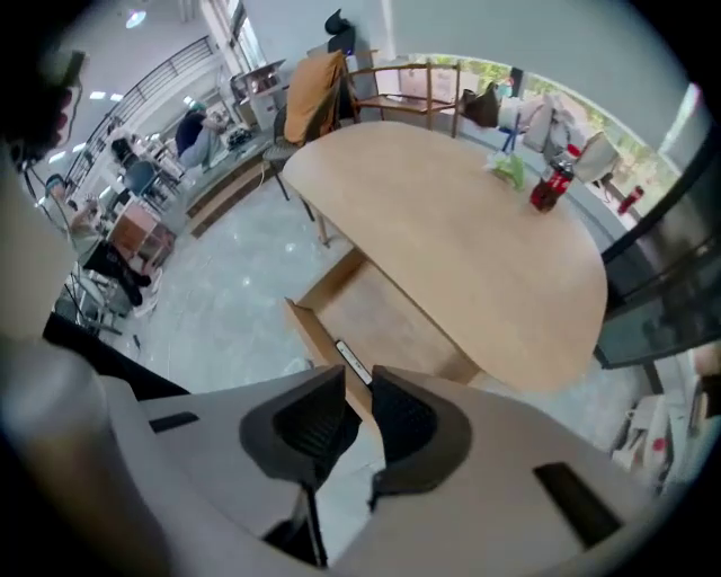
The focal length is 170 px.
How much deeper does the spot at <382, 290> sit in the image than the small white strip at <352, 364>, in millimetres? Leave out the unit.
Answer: 56
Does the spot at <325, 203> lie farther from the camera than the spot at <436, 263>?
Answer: Yes
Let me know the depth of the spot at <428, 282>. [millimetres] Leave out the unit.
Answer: 251
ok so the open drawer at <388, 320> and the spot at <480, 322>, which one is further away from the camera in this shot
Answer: open drawer at <388, 320>
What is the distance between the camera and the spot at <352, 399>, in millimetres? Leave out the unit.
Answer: 247
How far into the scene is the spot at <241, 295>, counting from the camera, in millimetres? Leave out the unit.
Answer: 901
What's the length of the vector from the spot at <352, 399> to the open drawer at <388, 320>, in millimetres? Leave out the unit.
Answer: 171
